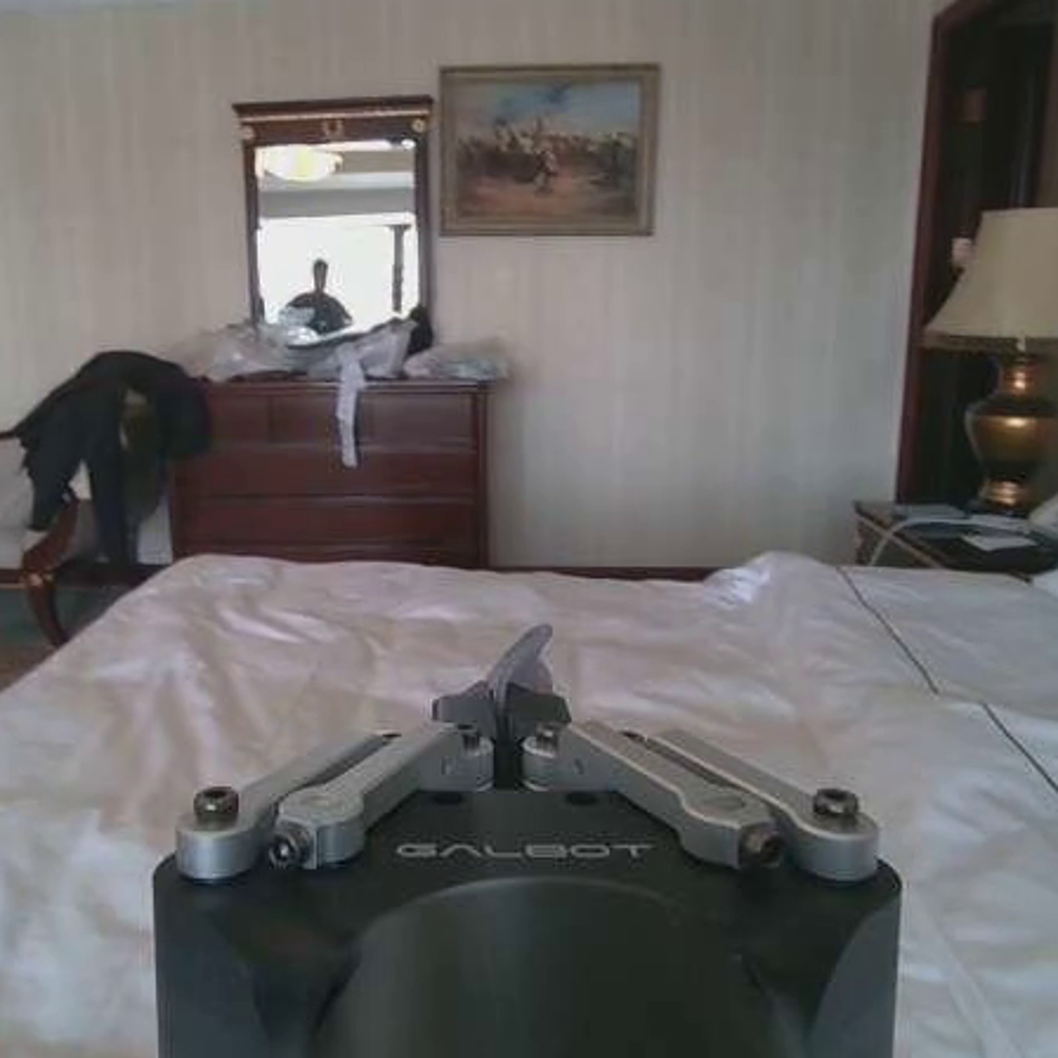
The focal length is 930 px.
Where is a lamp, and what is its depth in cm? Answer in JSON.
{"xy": [1026, 327], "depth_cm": 208.7}
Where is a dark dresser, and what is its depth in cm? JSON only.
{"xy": [329, 475], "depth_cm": 330.6}
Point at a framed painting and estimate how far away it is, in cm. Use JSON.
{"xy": [551, 149], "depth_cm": 348.4}
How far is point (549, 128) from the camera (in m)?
3.469
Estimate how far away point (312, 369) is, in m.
3.314
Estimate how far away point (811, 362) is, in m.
3.564
